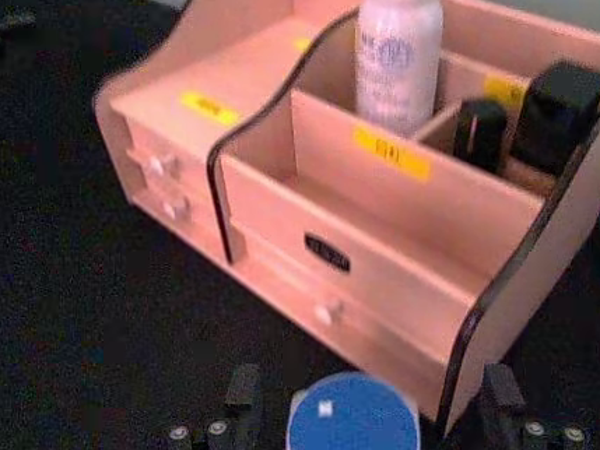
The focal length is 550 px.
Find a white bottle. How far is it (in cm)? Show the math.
Pixel: (400, 14)
Endpoints: (359, 26), (441, 34)
Apparent span = √((441 - 359)² + (34 - 26)²) = 82 px
Physical span ≈ 4.2 cm
Distance from the camera = focal length · physical span / apparent span = 550 · 4.2 / 82 = 28.2 cm
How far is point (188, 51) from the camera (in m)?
0.387
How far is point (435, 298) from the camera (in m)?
0.238
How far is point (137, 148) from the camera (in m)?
0.380
